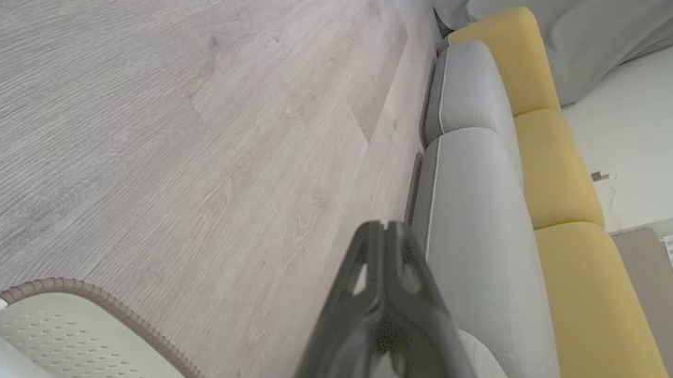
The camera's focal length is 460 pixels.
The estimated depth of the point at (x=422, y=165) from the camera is 1723 mm.
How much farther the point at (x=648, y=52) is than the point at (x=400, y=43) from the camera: 1130 mm.
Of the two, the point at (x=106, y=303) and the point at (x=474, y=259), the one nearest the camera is the point at (x=106, y=303).
